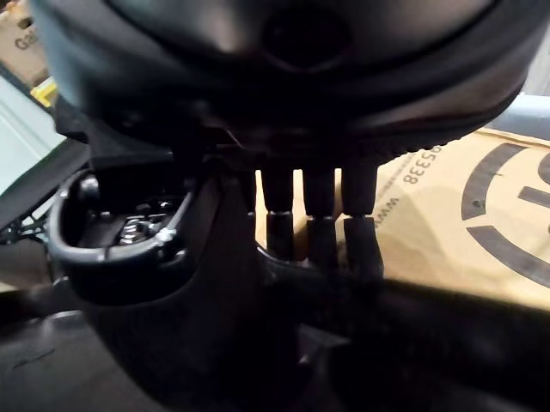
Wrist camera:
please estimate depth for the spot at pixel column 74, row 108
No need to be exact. 61 millimetres.
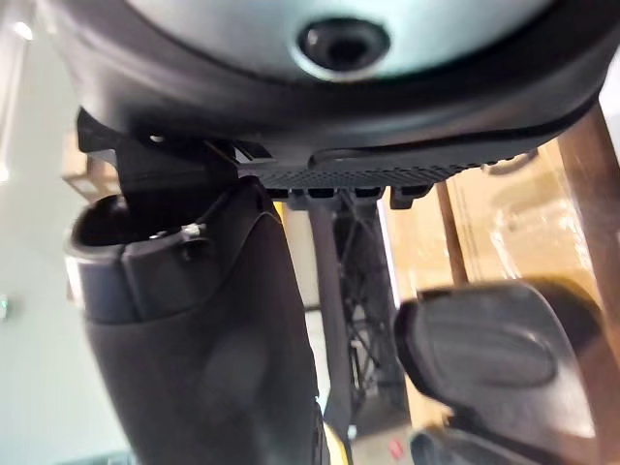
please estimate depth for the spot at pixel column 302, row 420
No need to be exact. 78 millimetres.
